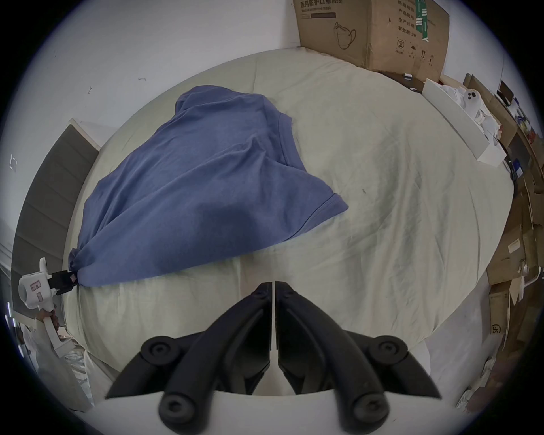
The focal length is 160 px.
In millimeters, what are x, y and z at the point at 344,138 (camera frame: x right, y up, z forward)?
(101, 109, 191)

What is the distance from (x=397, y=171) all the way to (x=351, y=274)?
144 millimetres

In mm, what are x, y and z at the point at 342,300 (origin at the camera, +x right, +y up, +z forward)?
(62, -73, 121)

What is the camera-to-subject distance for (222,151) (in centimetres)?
20.7

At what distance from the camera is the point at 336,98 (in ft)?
0.784

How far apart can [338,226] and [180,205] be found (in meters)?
0.191

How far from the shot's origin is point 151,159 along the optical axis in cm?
24.9

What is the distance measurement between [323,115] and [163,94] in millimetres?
913

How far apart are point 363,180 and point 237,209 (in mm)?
145

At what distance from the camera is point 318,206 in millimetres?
155

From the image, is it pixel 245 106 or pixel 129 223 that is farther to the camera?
pixel 245 106

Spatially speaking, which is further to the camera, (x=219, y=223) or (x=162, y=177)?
(x=162, y=177)

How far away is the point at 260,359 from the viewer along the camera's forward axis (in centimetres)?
7.0

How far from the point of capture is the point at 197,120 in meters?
0.264

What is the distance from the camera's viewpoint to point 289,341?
7.0 centimetres

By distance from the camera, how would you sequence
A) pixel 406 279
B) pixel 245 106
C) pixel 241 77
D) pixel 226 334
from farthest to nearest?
1. pixel 241 77
2. pixel 245 106
3. pixel 406 279
4. pixel 226 334

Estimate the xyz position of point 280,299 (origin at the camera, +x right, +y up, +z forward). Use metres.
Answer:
(0.004, -0.045, 0.081)

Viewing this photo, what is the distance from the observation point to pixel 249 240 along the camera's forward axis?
0.155 meters

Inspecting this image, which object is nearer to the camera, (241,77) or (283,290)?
(283,290)

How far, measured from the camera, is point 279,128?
21.7 centimetres

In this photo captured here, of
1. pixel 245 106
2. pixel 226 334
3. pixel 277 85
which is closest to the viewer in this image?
pixel 226 334

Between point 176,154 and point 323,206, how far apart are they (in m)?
0.255

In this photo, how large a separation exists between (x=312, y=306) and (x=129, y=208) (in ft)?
1.037
